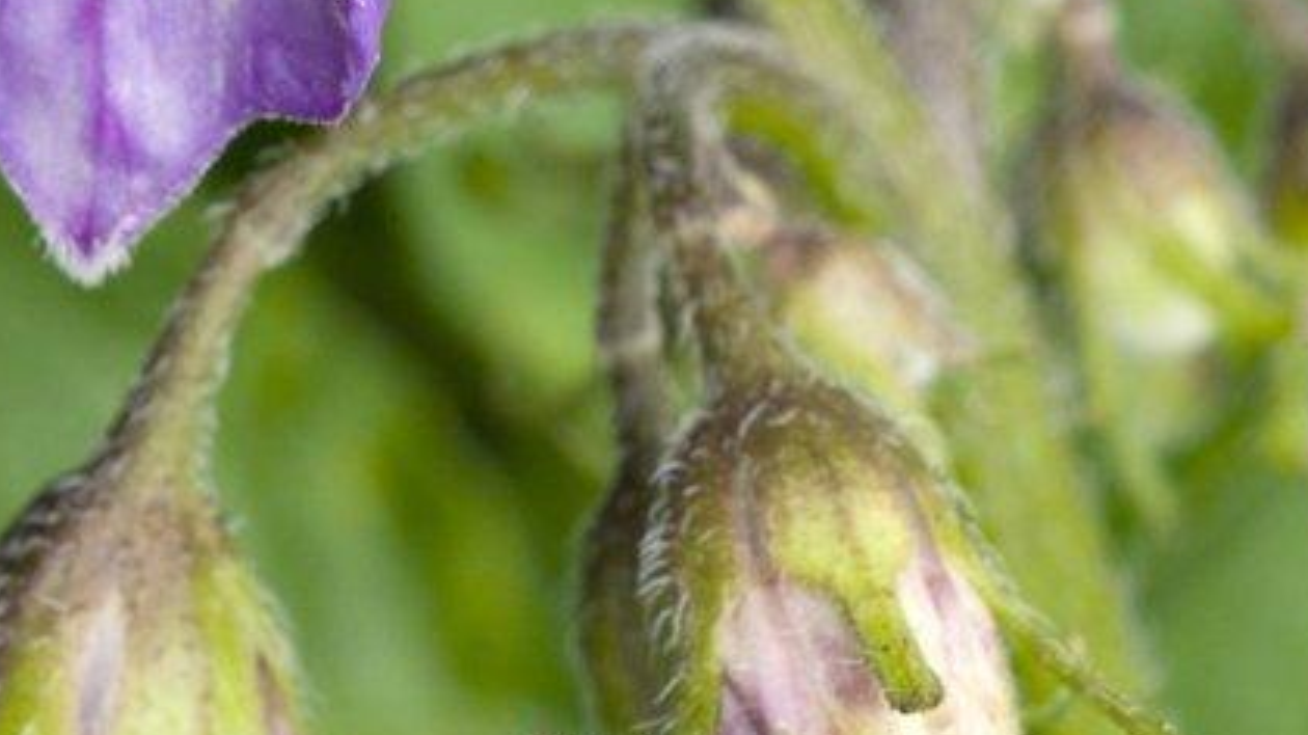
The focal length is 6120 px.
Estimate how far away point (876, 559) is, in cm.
11.9
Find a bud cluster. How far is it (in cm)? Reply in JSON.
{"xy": [730, 484], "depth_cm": 12.0}
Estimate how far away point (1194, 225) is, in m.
0.136
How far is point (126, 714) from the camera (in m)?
0.123
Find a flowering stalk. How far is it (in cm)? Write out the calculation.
Pixel: (412, 135)
Endpoints: (113, 434), (742, 35)
Span in pixels = sqrt((742 - 113)^2 + (434 - 35)^2) = 745 px
True span: about 1.5 cm
Distance from the camera = focal length * true span / span in pixels = 6120 * 1.5 / 745 = 12.3 cm
